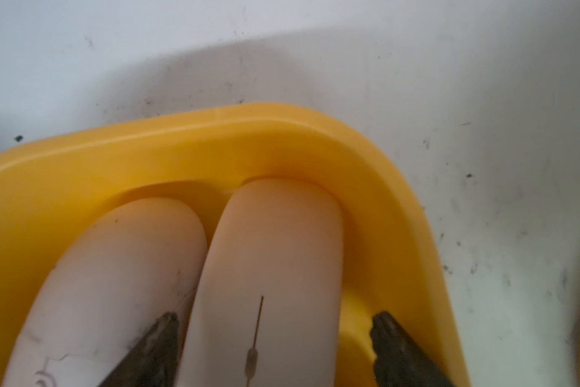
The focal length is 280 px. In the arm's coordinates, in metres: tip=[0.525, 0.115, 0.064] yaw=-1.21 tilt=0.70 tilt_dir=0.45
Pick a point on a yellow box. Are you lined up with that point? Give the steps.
Yellow box: at (180, 136)
Going straight down, the gripper lands at: (277, 327)
Gap right in the image ≈ -0.031 m
Gap up in the image ≈ 0.058 m
Image right, in the arm's axes = (cos(yaw), sin(yaw)) = (cos(-1.21), sin(-1.21)) = (0.353, -0.936)
Image up, in the arm's axes = (-sin(yaw), cos(yaw)) = (0.936, 0.353)
Move = gap right · image right + gap up · image up = -0.031 · (0.353, -0.936) + 0.058 · (0.936, 0.353) = (0.043, 0.049) m
New position = tip + move = (0.525, 0.115) + (0.043, 0.049) = (0.568, 0.164) m
Distance to move = √(0.043² + 0.049²) = 0.065 m
Lined up (within 0.02 m)? 0.065 ≥ 0.02, so no
